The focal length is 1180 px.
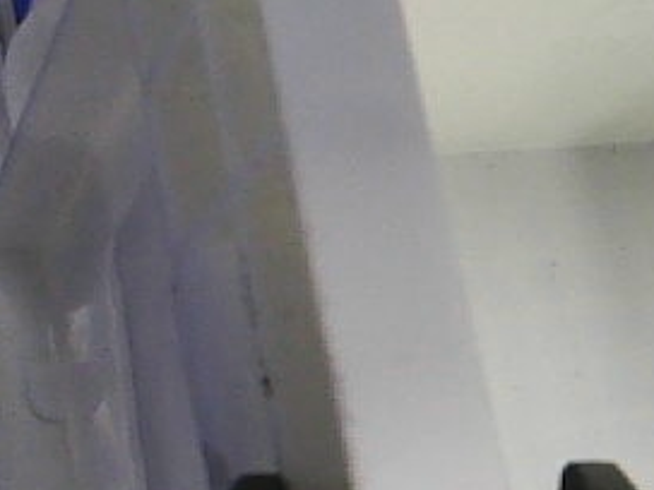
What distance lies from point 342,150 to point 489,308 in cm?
26.2

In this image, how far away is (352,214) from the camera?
0.10m

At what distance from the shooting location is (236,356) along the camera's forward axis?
126mm

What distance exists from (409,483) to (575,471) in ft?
0.08

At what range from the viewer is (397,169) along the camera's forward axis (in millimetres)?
109

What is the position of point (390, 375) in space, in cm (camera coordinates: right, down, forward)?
(0.5, 1.1, 10.0)

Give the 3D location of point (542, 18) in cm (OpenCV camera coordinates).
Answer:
(5.5, -5.8, 30.0)

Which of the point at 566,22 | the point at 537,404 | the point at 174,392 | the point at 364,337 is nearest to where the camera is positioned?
the point at 364,337

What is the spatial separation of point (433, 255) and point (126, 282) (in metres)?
0.11

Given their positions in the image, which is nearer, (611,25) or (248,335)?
(248,335)

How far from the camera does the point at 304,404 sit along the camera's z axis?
0.344ft

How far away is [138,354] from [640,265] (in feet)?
0.79

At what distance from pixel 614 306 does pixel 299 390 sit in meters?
0.30

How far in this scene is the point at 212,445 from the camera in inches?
5.64

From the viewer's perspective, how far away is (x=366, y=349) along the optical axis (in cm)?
10.0

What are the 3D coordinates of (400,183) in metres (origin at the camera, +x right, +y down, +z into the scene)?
(0.007, -0.006, 0.109)

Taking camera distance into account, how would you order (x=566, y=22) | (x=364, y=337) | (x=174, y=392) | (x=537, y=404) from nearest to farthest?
1. (x=364, y=337)
2. (x=174, y=392)
3. (x=566, y=22)
4. (x=537, y=404)

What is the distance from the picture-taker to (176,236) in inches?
5.95

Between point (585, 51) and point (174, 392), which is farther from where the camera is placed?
point (585, 51)

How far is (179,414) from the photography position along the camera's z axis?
17.5cm

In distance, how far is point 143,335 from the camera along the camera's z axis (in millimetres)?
193

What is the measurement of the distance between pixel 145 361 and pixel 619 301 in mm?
232
